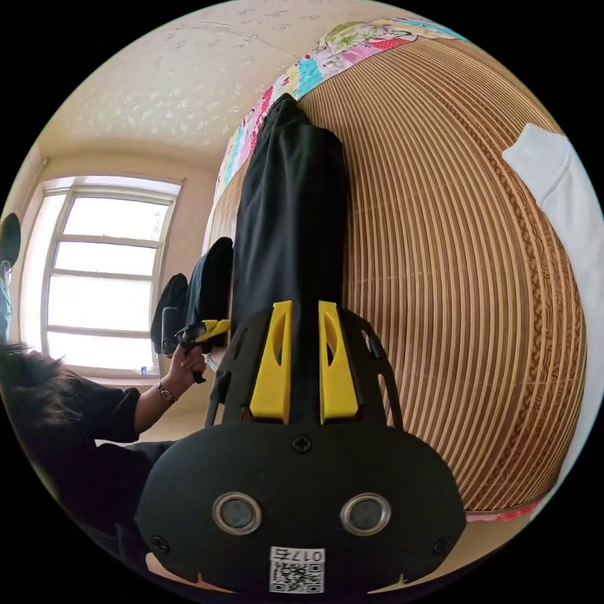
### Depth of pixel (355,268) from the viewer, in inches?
7 inches

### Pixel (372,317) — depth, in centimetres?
16 centimetres

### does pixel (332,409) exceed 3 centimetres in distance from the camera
Yes

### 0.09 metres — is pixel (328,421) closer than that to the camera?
Yes

